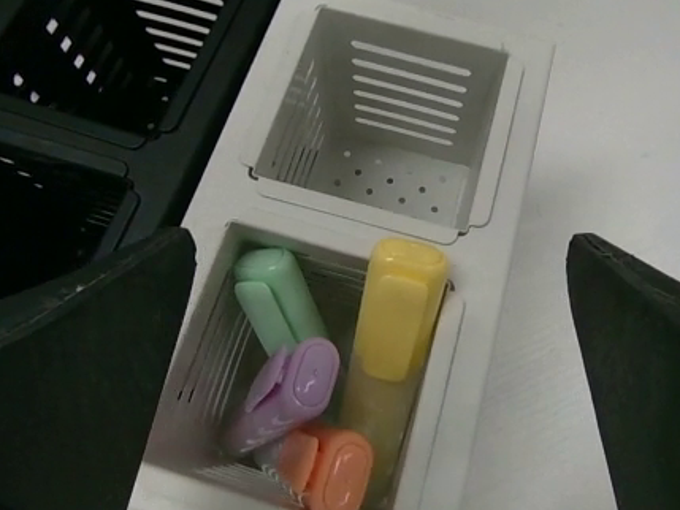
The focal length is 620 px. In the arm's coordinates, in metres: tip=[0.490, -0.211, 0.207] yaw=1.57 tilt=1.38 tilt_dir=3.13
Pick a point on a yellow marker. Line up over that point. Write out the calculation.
Yellow marker: pixel (408, 273)
Where the gripper would land: (374, 295)
Offset right in the picture ~ 0.010 m
Offset up in the picture ~ 0.005 m
Picture right, in the arm's axes = (cos(yaw), sin(yaw)) = (cos(1.57), sin(1.57)) = (0.001, 1.000)
Picture up, in the arm's axes = (-sin(yaw), cos(yaw)) = (-1.000, 0.001)
Move = offset right * picture right + offset up * picture up = 0.010 * (0.001, 1.000) + 0.005 * (-1.000, 0.001) = (-0.005, 0.010) m
Target = tip + move = (0.490, -0.211) + (-0.005, 0.010) = (0.485, -0.201) m
Length of the move = sqrt((-0.005)**2 + 0.010**2) = 0.011 m
Lined up to begin with (within 0.02 m)? 0.011 < 0.02, so yes
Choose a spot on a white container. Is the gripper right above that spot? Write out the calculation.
White container: pixel (316, 124)
Where the gripper would land: (374, 295)
Offset right in the picture ~ -0.027 m
Offset up in the picture ~ 0.095 m
Picture right, in the arm's axes = (cos(yaw), sin(yaw)) = (cos(1.57), sin(1.57)) = (0.001, 1.000)
Picture up, in the arm's axes = (-sin(yaw), cos(yaw)) = (-1.000, 0.001)
Move = offset right * picture right + offset up * picture up = -0.027 * (0.001, 1.000) + 0.095 * (-1.000, 0.001) = (-0.095, -0.027) m
Target = tip + move = (0.490, -0.211) + (-0.095, -0.027) = (0.395, -0.238) m
Length of the move = sqrt((-0.095)**2 + (-0.027)**2) = 0.099 m
Lined up (within 0.02 m)? 0.099 >= 0.02, so no
